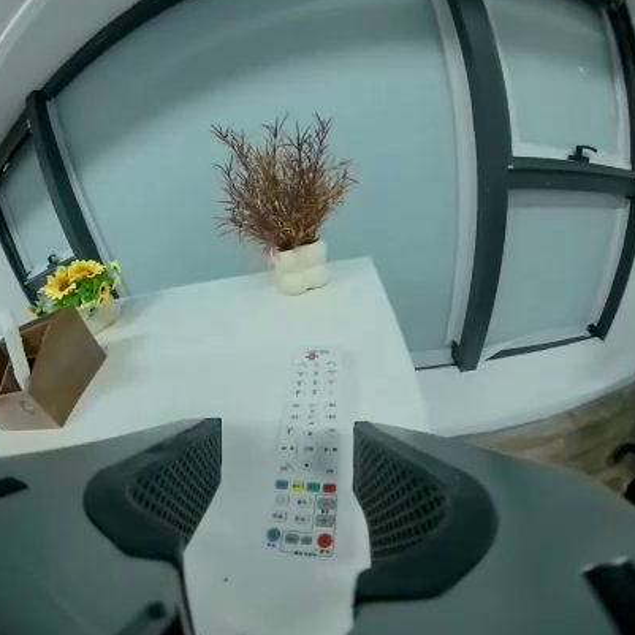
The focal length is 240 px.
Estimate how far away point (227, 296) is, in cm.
47.2
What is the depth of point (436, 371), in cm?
93.8
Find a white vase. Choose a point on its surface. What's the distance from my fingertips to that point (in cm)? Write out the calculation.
Where the fingertips would meet: pixel (270, 417), depth ≈ 10.7 cm
White vase: pixel (303, 268), depth ≈ 37.9 cm
Ahead = object depth − fingertip depth = 37.9 − 10.7 = 27.2 cm
Right of the fingertips ≈ 3.5 cm
Down from the fingertips ≈ -11.2 cm
Total distance = √(ahead² + right² + down²) = √(27.2² + 3.5² + (-11.2)²) = 29.6 cm
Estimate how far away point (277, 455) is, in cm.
16.6
